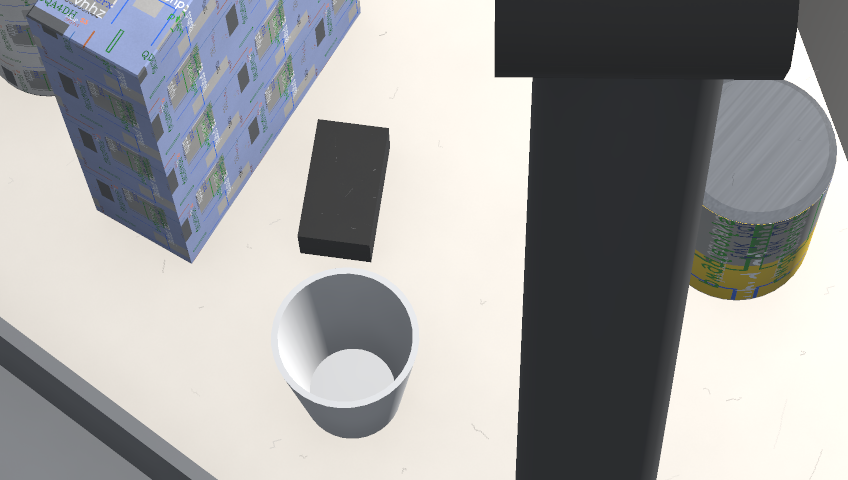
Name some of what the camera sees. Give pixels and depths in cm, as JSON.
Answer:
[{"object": "block", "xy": [344, 190], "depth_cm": 125.7}]

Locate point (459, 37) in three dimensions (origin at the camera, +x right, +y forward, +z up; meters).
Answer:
(0.018, 1.311, 0.103)

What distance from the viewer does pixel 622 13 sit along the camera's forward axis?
63.3 centimetres

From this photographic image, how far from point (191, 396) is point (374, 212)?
12.5 centimetres

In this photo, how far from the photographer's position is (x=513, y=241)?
127.1 cm

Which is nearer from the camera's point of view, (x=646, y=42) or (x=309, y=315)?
(x=646, y=42)

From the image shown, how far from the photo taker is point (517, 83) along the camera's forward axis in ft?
4.270

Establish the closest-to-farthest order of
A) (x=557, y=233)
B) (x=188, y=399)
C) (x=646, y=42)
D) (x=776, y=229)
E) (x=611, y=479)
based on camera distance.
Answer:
(x=646, y=42), (x=557, y=233), (x=611, y=479), (x=776, y=229), (x=188, y=399)

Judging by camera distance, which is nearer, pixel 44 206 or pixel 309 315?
pixel 309 315

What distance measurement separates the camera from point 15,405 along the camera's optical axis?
124.2 centimetres

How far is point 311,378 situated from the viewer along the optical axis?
1.243 metres

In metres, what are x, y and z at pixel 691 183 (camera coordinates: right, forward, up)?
(0.076, 0.735, 0.016)

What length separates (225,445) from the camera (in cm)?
123.6

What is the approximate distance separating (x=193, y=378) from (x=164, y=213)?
8.6 centimetres

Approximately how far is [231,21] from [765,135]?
0.246m

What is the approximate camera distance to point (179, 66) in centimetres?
110.4

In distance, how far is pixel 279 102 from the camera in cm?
126.6

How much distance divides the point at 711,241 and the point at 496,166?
0.139 metres
